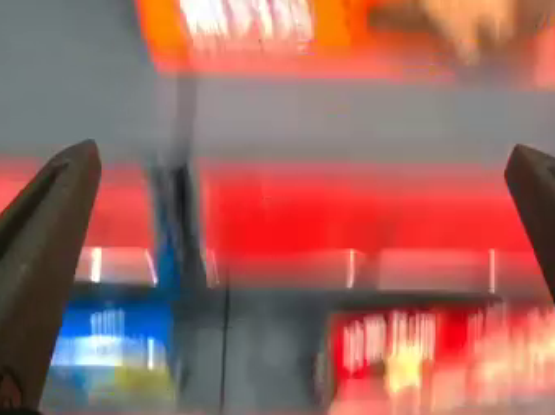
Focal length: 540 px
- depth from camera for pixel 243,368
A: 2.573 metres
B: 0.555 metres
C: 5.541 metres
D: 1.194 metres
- B: 0.555 metres
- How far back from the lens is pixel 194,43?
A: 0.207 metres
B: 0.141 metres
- A: 0.207 metres
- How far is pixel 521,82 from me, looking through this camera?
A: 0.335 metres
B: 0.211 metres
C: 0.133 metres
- B: 0.211 metres
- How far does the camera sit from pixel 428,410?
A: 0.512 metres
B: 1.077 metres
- A: 0.512 metres
